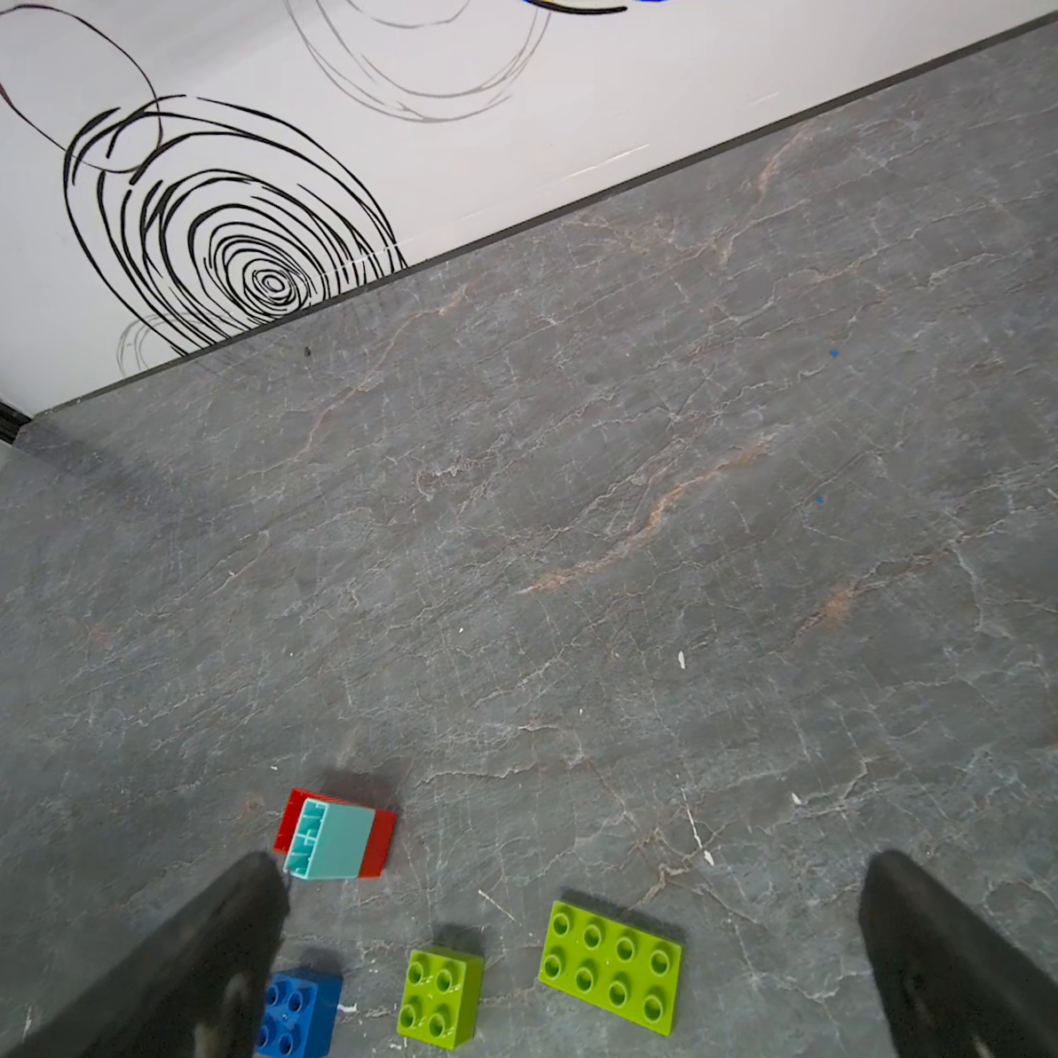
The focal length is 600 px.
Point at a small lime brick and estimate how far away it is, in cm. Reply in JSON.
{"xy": [442, 985], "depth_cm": 28.9}
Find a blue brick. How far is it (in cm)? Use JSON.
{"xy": [300, 1007], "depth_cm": 29.9}
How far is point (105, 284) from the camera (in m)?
0.623
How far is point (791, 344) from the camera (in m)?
0.385
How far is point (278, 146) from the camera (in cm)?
51.8
